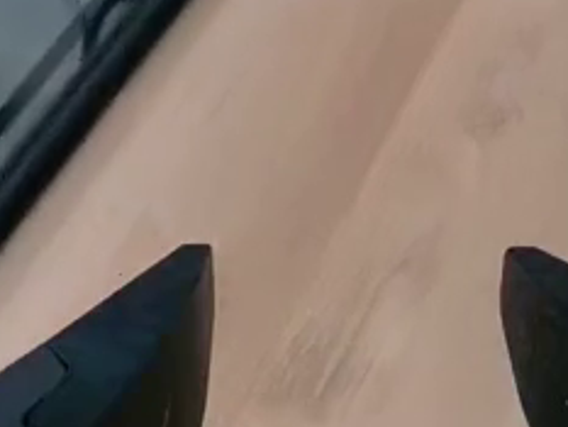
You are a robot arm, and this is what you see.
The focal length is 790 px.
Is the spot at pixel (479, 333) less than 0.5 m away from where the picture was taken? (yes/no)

yes

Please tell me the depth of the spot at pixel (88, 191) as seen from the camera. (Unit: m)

0.40

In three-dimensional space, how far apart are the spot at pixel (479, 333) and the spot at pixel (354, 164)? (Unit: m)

0.10

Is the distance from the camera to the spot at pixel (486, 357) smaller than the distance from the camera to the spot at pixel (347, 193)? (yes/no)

yes

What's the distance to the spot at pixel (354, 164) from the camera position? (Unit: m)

0.36

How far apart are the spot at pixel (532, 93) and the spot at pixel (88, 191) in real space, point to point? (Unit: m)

0.22

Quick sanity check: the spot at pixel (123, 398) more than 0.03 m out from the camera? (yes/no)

yes

